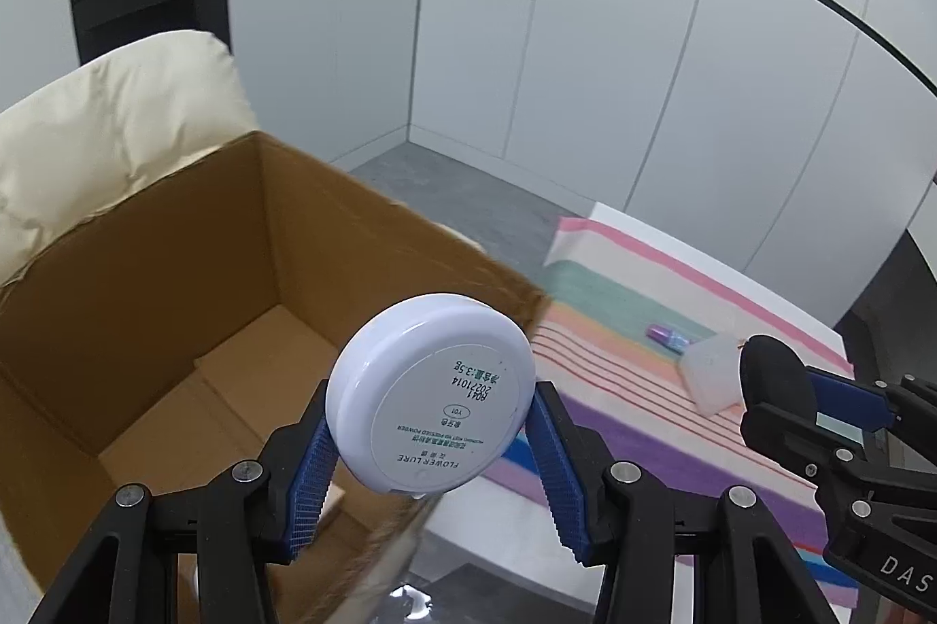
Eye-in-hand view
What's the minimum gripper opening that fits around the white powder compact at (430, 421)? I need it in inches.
2.1 in
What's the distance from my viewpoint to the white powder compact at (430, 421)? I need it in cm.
9.5 cm
